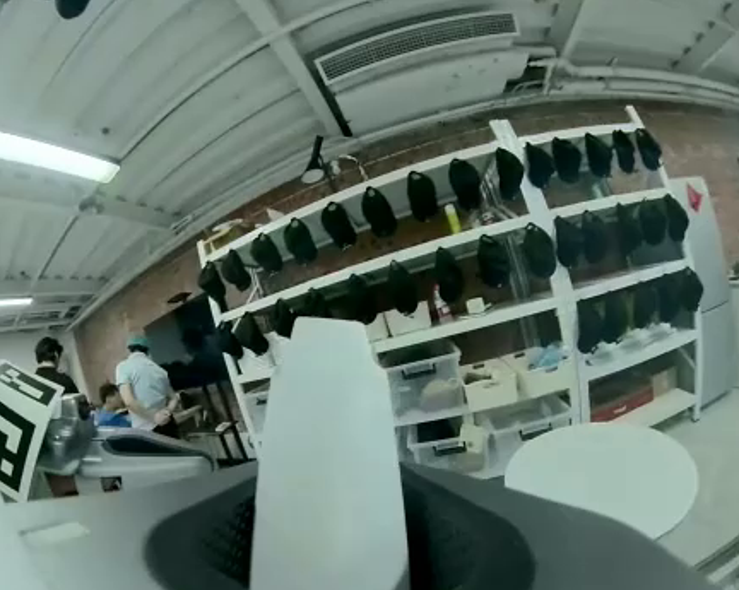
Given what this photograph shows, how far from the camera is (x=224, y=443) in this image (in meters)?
2.03

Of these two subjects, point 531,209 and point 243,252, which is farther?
point 243,252

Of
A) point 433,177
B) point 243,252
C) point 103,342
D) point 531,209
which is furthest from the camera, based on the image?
point 103,342

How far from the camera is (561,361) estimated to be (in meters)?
1.03

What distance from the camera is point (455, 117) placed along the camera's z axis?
1776 mm

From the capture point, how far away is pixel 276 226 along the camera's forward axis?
1.45 meters

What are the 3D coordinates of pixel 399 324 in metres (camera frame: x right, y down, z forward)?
(0.165, 0.157, 1.408)

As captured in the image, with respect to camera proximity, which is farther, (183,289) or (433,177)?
(183,289)

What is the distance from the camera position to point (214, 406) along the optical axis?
2154 mm

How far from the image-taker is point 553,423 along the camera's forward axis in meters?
1.04

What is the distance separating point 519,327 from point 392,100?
5.926ft

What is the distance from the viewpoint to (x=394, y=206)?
1.67 m

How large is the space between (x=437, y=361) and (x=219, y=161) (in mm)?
2403

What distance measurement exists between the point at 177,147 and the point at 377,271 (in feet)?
6.21

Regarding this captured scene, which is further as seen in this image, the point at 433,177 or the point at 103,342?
the point at 103,342

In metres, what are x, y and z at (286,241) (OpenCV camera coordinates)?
(-0.444, -0.296, 1.360)

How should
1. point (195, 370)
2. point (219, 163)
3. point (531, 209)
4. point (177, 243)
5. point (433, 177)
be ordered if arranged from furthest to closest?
point (177, 243)
point (219, 163)
point (195, 370)
point (433, 177)
point (531, 209)

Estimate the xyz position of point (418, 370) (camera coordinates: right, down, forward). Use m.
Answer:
(0.240, 0.359, 1.205)

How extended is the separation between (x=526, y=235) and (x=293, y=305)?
51.75 inches

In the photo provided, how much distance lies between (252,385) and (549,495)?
1751 millimetres

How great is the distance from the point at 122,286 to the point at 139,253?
674 mm

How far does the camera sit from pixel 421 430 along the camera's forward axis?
142.5 centimetres

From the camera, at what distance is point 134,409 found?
49.43 inches
